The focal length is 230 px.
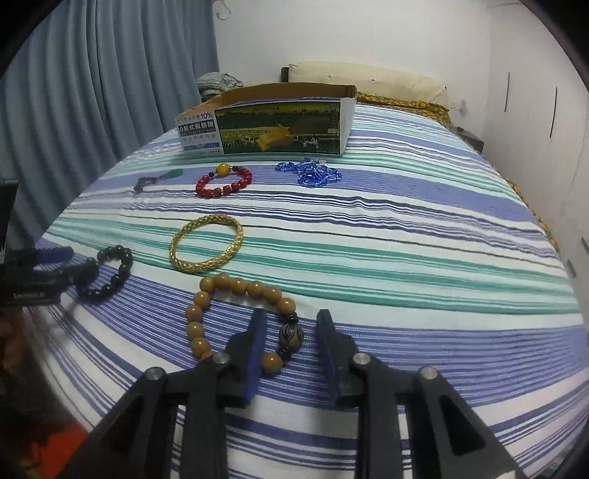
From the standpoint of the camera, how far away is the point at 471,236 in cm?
16.4

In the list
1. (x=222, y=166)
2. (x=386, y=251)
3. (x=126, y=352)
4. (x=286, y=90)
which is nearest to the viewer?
(x=126, y=352)

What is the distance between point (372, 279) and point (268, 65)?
8.851 ft

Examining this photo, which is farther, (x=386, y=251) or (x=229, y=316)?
(x=386, y=251)

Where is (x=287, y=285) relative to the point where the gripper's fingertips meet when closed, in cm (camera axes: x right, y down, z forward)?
(-0.3, -1.6, 1.8)

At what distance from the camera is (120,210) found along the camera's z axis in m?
0.249

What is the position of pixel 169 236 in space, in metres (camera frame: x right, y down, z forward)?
(-0.116, -0.018, 0.196)

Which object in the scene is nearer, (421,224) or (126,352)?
(126,352)

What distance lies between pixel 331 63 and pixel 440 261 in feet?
7.958

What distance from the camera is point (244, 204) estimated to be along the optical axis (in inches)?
8.67

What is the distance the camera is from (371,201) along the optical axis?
209 millimetres

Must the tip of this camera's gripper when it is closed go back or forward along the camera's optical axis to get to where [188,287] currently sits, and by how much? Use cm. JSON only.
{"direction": "forward", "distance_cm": 2.2}

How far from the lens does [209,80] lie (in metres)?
1.723

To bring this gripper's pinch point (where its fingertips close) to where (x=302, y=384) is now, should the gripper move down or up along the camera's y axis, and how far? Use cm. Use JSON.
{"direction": "down", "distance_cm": 3.0}

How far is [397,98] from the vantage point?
1.641 metres

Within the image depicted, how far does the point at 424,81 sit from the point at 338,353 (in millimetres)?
2581

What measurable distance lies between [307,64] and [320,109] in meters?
2.250

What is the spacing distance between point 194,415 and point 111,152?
163.5 centimetres

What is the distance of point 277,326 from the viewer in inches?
5.01

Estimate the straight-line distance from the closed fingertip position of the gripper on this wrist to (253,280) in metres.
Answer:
0.040

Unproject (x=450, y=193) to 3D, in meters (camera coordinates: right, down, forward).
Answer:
(0.193, -0.073, 0.215)

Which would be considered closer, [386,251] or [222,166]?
[386,251]

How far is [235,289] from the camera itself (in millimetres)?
142

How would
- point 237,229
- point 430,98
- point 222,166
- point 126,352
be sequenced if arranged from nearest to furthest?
point 126,352 → point 237,229 → point 222,166 → point 430,98

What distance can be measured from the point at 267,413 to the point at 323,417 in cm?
2.8

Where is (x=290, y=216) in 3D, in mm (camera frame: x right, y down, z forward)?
(1, -34, 201)

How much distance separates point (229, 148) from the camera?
0.322 m
